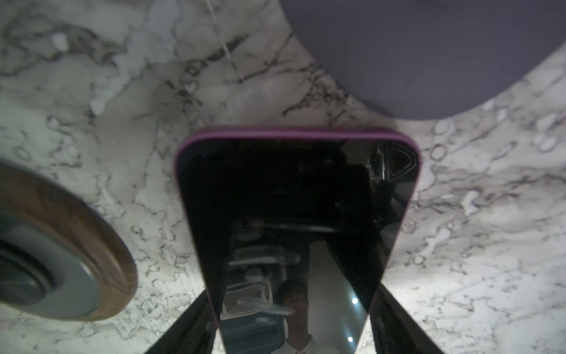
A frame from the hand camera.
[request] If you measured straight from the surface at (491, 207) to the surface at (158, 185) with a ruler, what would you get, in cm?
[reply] 12
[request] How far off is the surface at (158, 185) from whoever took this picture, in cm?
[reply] 7
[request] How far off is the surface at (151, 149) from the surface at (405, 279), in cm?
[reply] 11
